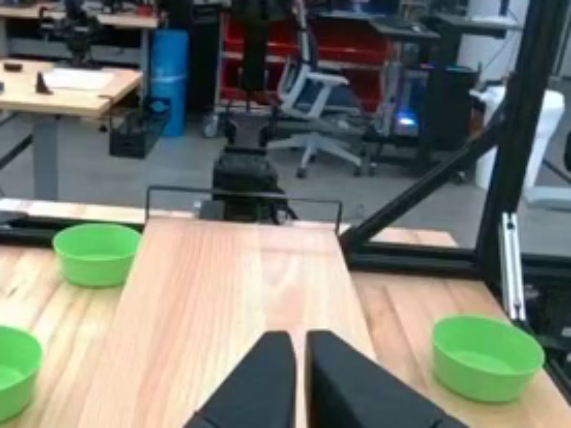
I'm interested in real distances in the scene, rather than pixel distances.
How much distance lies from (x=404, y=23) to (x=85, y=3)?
5.572ft

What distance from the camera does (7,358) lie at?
62.6 cm

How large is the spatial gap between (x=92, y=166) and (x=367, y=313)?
2597 millimetres

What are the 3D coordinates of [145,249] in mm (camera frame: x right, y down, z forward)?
(-130, 33, 611)

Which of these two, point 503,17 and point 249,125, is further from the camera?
point 503,17

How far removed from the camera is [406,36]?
11.727ft

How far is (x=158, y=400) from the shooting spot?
0.41 meters

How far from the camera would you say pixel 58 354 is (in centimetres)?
69.2

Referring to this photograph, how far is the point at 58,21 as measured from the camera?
341.4 centimetres

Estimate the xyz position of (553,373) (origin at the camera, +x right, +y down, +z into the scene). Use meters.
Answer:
(0.304, 0.182, 0.773)

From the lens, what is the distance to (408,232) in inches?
43.02

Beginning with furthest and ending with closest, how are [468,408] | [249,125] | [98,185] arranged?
[98,185], [249,125], [468,408]

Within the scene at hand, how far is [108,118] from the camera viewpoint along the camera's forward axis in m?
2.13

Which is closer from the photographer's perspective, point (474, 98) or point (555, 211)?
point (555, 211)

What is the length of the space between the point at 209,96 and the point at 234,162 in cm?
302.0

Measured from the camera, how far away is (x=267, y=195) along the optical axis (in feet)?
2.93

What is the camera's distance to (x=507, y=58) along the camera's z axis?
365.9cm

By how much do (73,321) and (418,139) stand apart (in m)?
3.11

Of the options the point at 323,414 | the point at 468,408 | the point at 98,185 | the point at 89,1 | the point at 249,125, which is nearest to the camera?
the point at 323,414

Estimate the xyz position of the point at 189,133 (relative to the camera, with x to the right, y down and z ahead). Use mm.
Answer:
(-552, -454, 3804)

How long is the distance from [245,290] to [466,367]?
27.0cm

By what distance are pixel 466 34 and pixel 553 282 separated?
114.40 inches

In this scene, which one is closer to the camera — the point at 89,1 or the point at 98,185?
the point at 98,185
